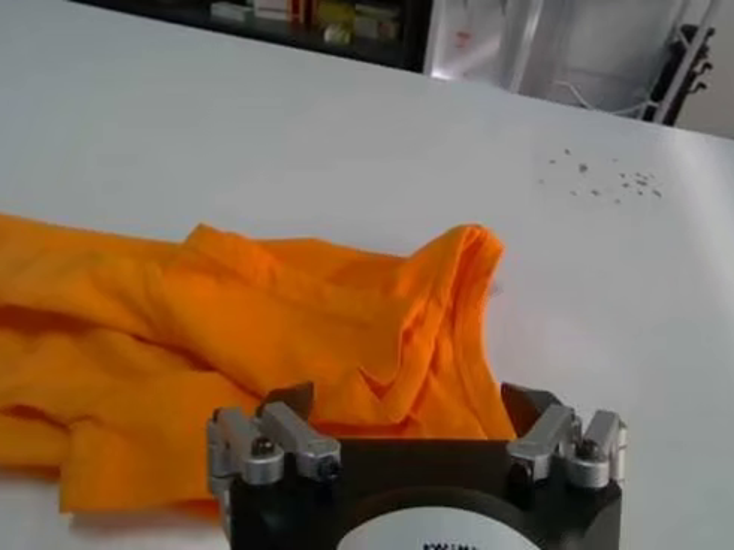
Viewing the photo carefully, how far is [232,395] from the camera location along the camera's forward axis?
0.882ft

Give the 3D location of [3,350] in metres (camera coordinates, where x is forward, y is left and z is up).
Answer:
(0.266, 0.193, -0.040)

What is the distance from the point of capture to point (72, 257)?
294 mm

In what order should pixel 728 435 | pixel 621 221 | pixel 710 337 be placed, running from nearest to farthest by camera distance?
pixel 728 435 → pixel 710 337 → pixel 621 221

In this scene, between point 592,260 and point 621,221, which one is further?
point 621,221

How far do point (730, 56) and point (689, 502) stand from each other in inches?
74.53

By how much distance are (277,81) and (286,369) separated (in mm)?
387

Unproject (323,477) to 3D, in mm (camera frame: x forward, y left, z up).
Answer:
(150, 13, -62)

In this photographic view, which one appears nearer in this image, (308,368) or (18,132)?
(308,368)

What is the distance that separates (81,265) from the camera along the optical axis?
0.931 feet

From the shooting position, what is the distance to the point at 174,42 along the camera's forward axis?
0.61 metres

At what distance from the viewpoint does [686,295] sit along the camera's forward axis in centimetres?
34.1

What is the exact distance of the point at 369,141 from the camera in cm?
46.7

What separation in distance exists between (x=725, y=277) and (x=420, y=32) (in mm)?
1459

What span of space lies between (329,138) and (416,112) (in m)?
0.11

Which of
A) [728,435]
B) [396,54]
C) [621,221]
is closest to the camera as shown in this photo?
[728,435]

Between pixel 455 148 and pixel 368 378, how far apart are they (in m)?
0.29

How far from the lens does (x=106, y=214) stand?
0.36 meters

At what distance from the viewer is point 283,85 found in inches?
21.33

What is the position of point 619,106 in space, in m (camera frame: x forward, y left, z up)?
(1.731, -0.915, 0.609)

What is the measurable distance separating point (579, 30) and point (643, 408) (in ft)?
5.67

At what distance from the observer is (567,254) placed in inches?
14.30

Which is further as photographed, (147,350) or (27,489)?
(147,350)
